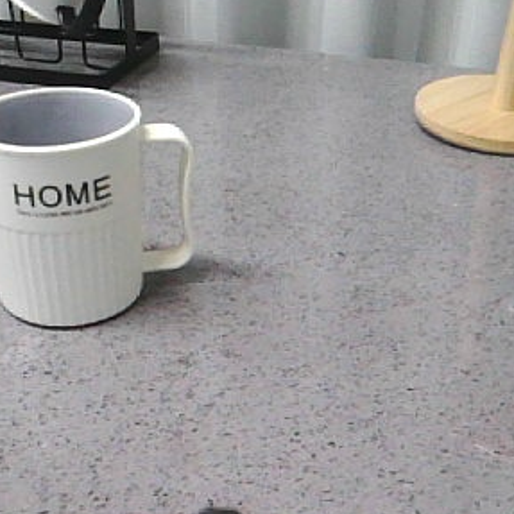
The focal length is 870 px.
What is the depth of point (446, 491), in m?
0.318
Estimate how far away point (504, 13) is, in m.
0.702
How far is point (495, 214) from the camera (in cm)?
50.4
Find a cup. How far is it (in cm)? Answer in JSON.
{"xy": [54, 153], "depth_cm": 35.2}
